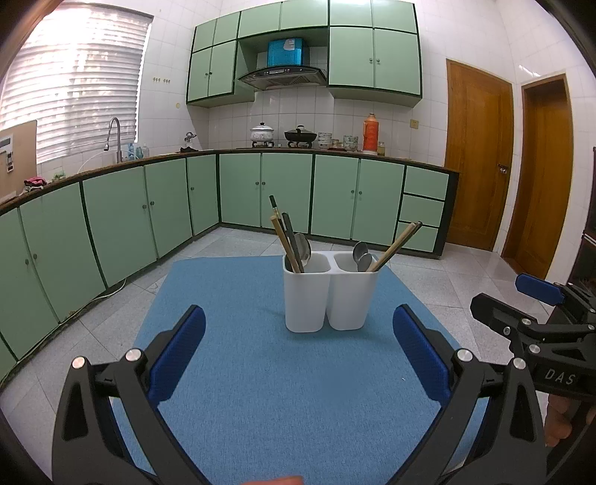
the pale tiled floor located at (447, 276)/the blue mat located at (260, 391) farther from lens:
The pale tiled floor.
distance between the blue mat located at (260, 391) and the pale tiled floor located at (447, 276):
5.7 ft.
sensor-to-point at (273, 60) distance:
5.5 ft.
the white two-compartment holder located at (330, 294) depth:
1.2 ft.
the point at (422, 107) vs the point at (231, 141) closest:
The point at (422, 107).
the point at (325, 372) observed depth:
1.0 ft.
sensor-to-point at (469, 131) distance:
5.4 ft.
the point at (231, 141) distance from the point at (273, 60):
3.6 ft.
